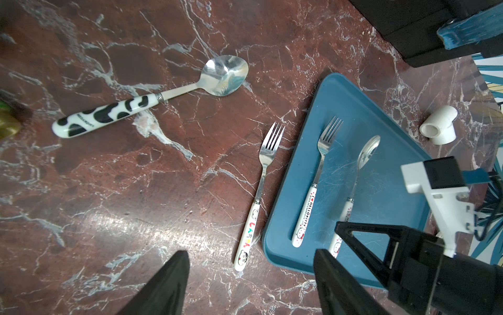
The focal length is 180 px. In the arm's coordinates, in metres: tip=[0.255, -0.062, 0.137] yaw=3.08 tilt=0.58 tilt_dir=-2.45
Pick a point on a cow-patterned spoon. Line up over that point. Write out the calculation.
Cow-patterned spoon: at (224, 72)
Spot straight below the gripper: (205, 195)
Offset right in the image ≈ 0.017 m
Offset up in the image ≈ 0.122 m
Image right, in the arm's axes = (cos(yaw), sin(yaw)) = (cos(3.08), sin(3.08)) = (-0.998, 0.062)
Image up, in the arm's axes = (-sin(yaw), cos(yaw)) = (-0.062, -0.998)
Move = offset right · image right + offset up · image up = 0.017 · (-0.998, 0.062) + 0.122 · (-0.062, -0.998) = (-0.025, -0.121) m
Target = tip + move = (0.255, -0.062) + (-0.025, -0.121) = (0.230, -0.183) m
Distance to move = √((-0.025)² + (-0.121)²) = 0.124 m
Lined up before the move (within 0.02 m)? 0.124 ≥ 0.02, so no
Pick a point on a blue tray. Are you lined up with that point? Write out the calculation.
Blue tray: at (385, 205)
Spot straight below the gripper: (205, 195)
Offset right in the image ≈ 0.326 m
Offset up in the image ≈ -0.055 m
Image right, in the arm's axes = (cos(yaw), sin(yaw)) = (cos(3.08), sin(3.08)) = (-0.998, 0.062)
Image up, in the arm's axes = (-sin(yaw), cos(yaw)) = (-0.062, -0.998)
Move = offset right · image right + offset up · image up = 0.326 · (-0.998, 0.062) + (-0.055) · (-0.062, -0.998) = (-0.322, 0.075) m
Target = tip + move = (0.255, -0.062) + (-0.322, 0.075) = (-0.067, 0.013) m
Distance to move = √((-0.322)² + 0.075²) = 0.331 m
Lined up (within 0.02 m)? 0.331 ≥ 0.02, so no
